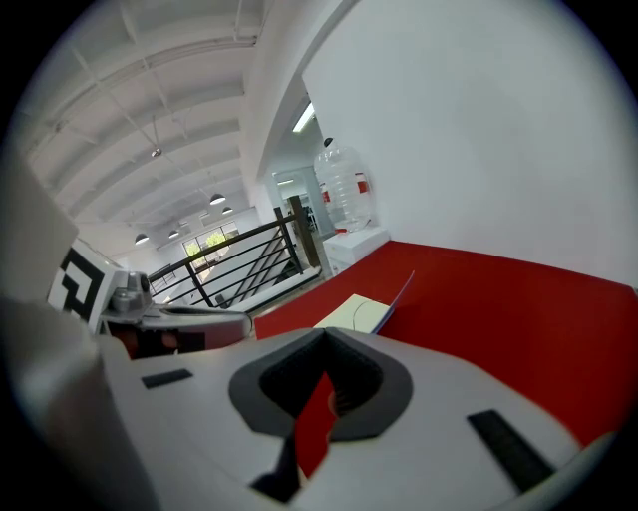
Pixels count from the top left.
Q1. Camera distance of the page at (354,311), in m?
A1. Maybe 0.411 metres.

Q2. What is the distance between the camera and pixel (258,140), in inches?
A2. It's roughly 80.7 inches from the lens.

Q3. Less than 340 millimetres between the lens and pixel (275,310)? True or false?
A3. False.

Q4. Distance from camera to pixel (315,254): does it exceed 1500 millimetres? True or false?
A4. True.

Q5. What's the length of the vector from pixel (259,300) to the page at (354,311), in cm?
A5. I'd say 215.3 centimetres.

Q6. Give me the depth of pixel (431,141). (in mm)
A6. About 413 millimetres.

